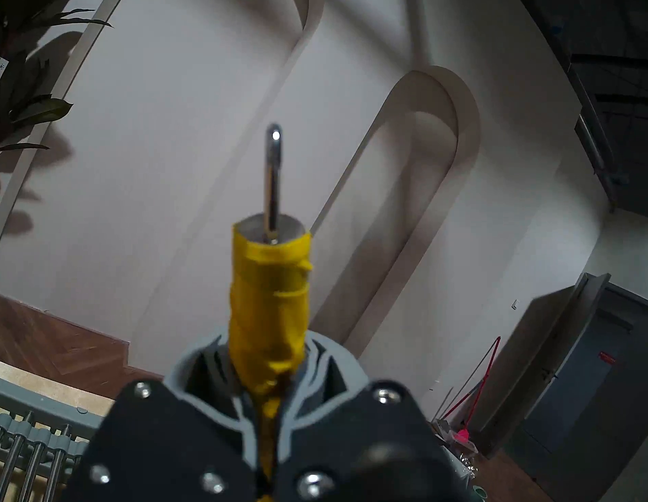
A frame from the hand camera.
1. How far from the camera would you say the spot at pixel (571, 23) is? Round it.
Around 2.3 m.
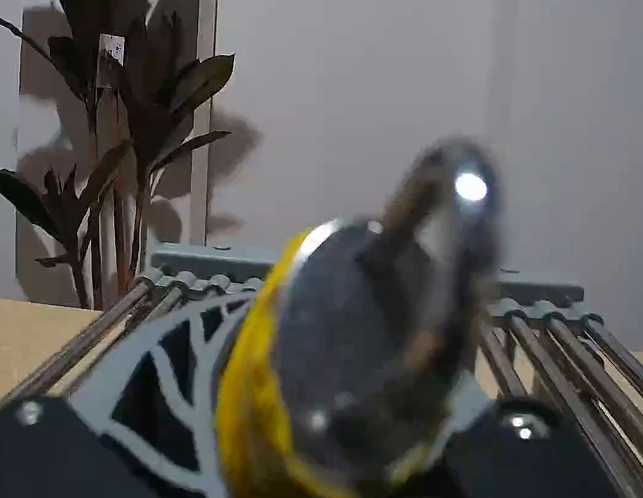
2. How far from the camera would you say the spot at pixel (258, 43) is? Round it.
Around 1.6 m.
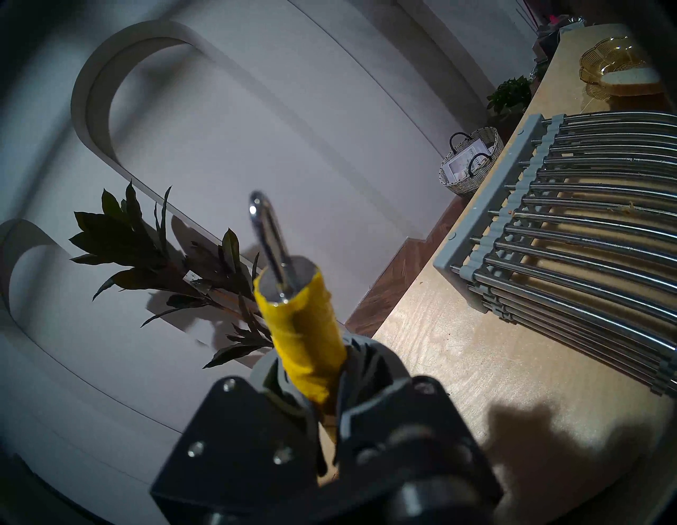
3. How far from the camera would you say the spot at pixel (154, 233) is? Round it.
Around 1.2 m.
